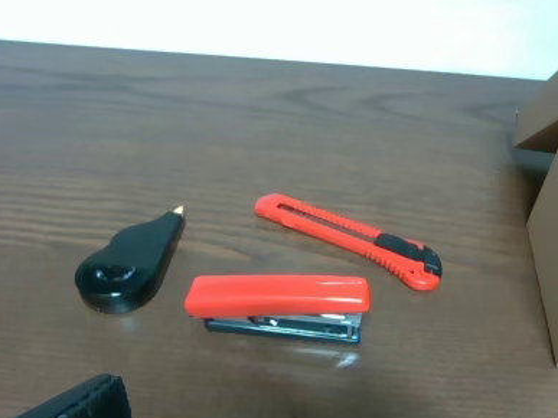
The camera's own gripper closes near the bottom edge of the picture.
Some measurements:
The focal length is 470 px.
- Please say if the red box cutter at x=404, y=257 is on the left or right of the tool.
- right
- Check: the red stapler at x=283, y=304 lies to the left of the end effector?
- yes
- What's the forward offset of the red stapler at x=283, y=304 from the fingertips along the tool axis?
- approx. 14.3 cm
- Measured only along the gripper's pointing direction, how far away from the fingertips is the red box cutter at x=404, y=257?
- approx. 21.0 cm
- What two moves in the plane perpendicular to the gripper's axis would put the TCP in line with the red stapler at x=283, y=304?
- 3.2 cm to the left / 7.3 cm down
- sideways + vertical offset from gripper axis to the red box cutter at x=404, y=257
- 4.2 cm to the right / 7.9 cm down
